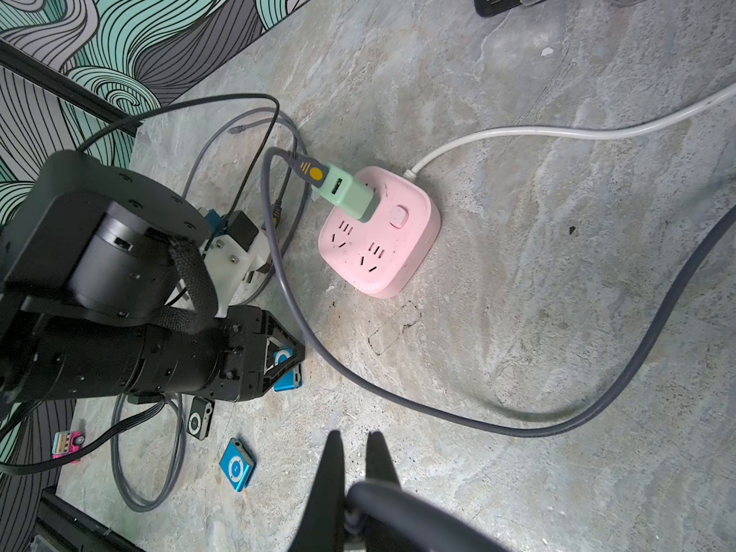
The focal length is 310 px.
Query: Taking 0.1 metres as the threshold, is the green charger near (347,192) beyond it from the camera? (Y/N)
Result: Y.
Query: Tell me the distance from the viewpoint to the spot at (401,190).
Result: 0.277 metres.
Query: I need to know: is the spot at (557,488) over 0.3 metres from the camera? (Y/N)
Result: N.
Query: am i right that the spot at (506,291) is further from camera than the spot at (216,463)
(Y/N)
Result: N.
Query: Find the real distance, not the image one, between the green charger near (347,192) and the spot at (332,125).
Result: 0.168 metres.
